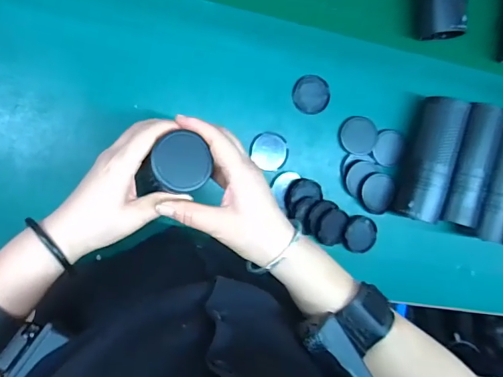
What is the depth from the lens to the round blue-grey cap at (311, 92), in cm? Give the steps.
Edge pixels: (311, 74), (311, 114)
Physical size across the view ≈ 5.2 cm
Apparent size = 114 − 74 = 40 px
Focal length ≈ 410 px
Distance from the camera = focal length × physical size ÷ apparent size = 410 × 5.2 ÷ 40 = 53.3 cm
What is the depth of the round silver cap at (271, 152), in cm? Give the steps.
Edge pixels: (268, 132), (268, 171)
Physical size across the view ≈ 5.0 cm
Apparent size = 171 − 132 = 39 px
Distance from the camera = focal length × physical size ÷ apparent size = 410 × 5.0 ÷ 39 = 52.6 cm
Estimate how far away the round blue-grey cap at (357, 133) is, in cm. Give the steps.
Edge pixels: (357, 116), (357, 155)
Physical size across the view ≈ 5.3 cm
Apparent size = 155 − 116 = 39 px
Distance from the camera = focal length × physical size ÷ apparent size = 410 × 5.3 ÷ 39 = 55.7 cm
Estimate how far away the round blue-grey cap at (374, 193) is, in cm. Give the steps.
Edge pixels: (376, 172), (376, 214)
Physical size across the view ≈ 5.6 cm
Apparent size = 214 − 172 = 42 px
Distance from the camera = focal length × physical size ÷ apparent size = 410 × 5.6 ÷ 42 = 54.7 cm
